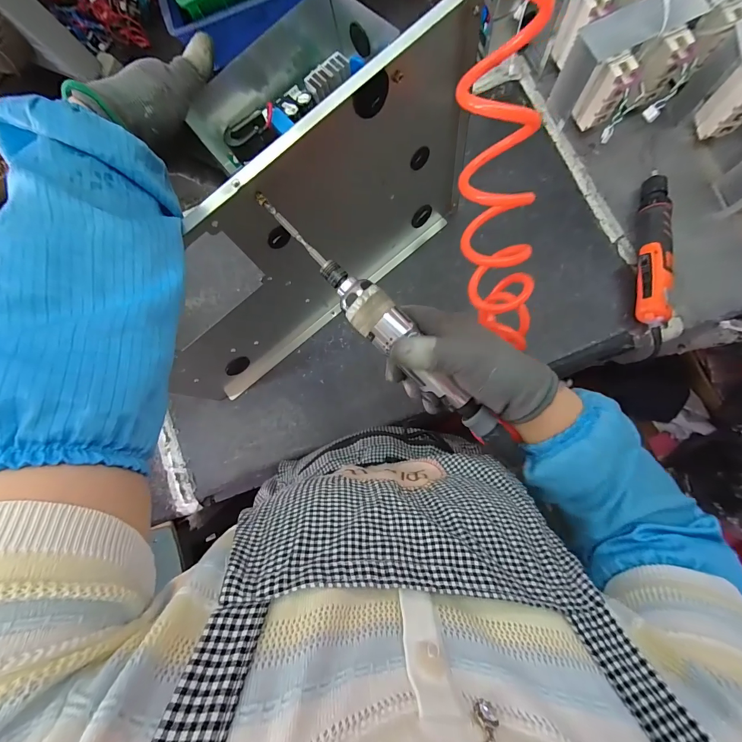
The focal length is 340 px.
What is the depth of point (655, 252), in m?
0.503
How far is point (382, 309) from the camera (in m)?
0.284
